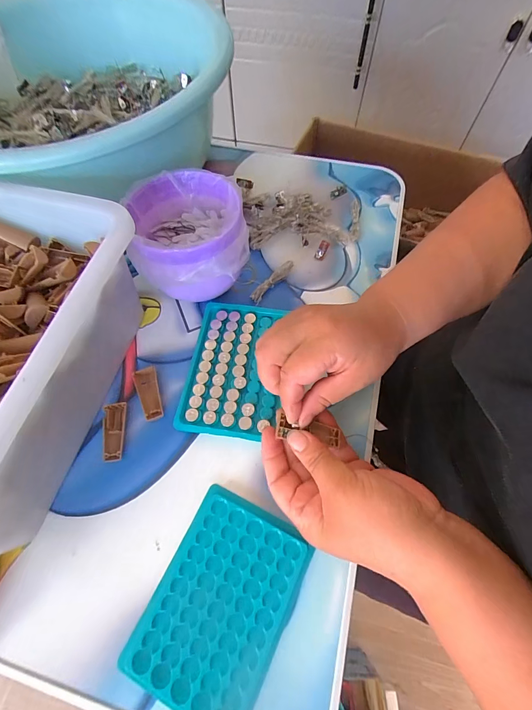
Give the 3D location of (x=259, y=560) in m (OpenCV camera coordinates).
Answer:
(-0.005, 0.153, 0.242)

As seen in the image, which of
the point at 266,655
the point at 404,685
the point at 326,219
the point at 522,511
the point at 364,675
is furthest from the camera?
the point at 404,685

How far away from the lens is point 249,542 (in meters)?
0.247

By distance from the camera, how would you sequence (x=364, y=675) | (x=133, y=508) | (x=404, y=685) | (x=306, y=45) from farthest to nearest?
(x=306, y=45) > (x=404, y=685) > (x=364, y=675) > (x=133, y=508)

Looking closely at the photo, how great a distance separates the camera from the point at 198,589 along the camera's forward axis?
0.768 ft

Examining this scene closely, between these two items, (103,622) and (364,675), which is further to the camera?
(364,675)

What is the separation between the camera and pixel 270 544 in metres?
0.247

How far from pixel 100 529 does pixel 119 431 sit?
7.7 centimetres

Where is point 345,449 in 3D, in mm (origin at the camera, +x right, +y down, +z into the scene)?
(63, 76, 260)

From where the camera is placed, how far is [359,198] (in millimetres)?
416

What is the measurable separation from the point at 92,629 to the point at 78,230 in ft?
1.015

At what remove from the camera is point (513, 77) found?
0.827m

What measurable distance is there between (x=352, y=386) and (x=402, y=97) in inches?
40.51

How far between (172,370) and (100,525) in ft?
0.459

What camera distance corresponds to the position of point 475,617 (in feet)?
0.559

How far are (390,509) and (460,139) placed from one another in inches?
48.08

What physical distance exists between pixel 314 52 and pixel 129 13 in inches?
28.93

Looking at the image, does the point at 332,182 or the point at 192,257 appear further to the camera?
the point at 332,182

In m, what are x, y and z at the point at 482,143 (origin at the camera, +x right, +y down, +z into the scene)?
(0.650, -0.635, 0.977)

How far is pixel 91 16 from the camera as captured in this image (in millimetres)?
437

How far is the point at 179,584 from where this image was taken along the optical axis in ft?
0.776

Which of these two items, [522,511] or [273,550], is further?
[273,550]

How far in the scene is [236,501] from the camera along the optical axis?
26.2 centimetres
